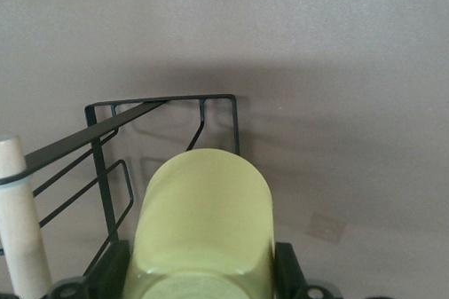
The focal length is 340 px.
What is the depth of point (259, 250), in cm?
13.3
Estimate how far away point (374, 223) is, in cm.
28.9
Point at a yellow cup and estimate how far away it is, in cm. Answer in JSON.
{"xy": [200, 287], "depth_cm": 11.8}
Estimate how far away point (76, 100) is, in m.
0.30
